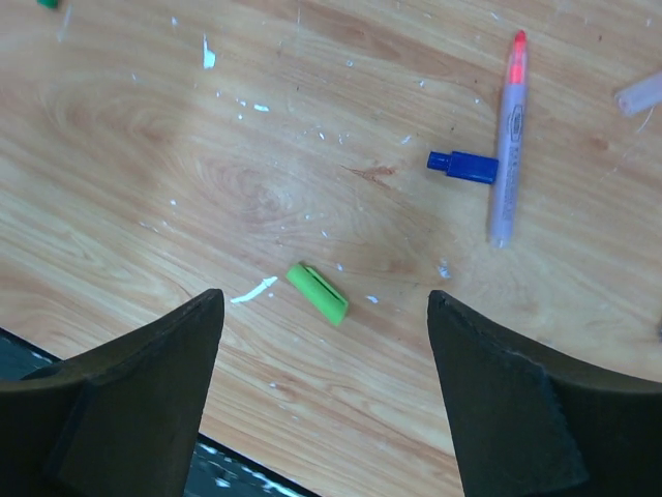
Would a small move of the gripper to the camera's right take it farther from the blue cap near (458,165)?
No
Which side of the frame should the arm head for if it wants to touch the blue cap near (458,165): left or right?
Right
